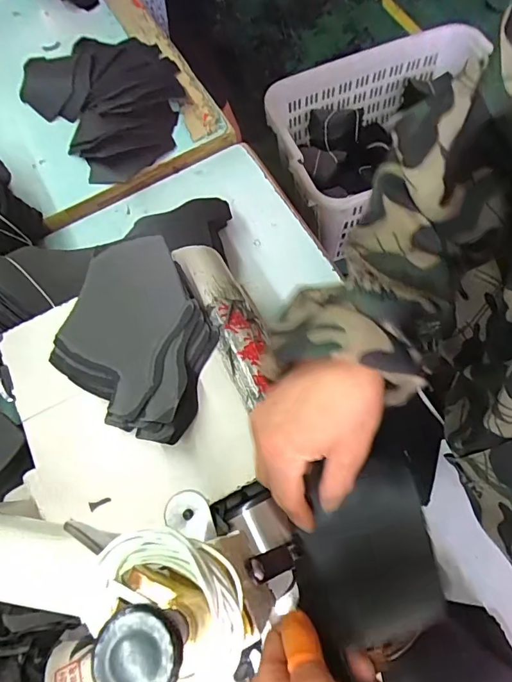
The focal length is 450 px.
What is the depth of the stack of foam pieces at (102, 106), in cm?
70.6
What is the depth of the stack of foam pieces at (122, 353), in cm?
38.1
